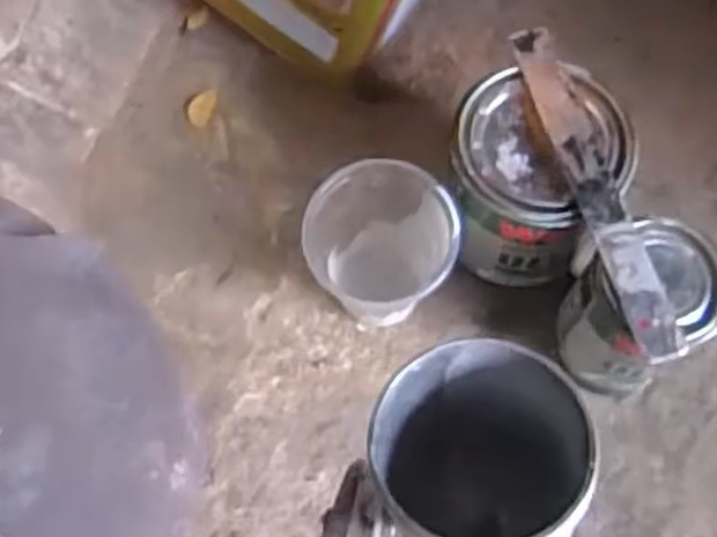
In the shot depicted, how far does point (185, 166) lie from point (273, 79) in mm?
95

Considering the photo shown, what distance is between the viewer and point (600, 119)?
20.00 inches

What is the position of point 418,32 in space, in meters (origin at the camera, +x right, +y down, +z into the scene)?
(0.046, -0.181, 0.678)

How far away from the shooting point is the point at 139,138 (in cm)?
66.1

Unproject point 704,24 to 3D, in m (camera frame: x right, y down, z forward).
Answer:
(0.259, -0.183, 0.667)

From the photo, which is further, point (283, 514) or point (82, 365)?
point (283, 514)

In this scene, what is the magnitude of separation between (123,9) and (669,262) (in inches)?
17.49

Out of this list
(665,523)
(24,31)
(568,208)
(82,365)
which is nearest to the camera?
(82,365)

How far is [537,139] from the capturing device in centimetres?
51.3

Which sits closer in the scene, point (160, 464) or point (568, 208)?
point (160, 464)

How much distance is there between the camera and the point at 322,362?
0.603m

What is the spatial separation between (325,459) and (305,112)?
9.98 inches

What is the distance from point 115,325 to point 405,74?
18.85 inches

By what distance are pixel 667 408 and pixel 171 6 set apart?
464 mm

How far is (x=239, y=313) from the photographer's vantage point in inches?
24.11

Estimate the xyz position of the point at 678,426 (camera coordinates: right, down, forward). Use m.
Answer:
(0.203, 0.100, 0.582)

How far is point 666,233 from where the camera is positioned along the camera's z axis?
488mm

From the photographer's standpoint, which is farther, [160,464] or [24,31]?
[24,31]

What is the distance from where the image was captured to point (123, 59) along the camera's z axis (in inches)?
26.58

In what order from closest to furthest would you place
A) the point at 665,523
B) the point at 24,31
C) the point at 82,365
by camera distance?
the point at 82,365
the point at 665,523
the point at 24,31

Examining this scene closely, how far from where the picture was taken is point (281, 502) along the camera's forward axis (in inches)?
22.70

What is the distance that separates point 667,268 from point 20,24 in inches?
18.69

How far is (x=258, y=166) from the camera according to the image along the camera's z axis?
2.142ft
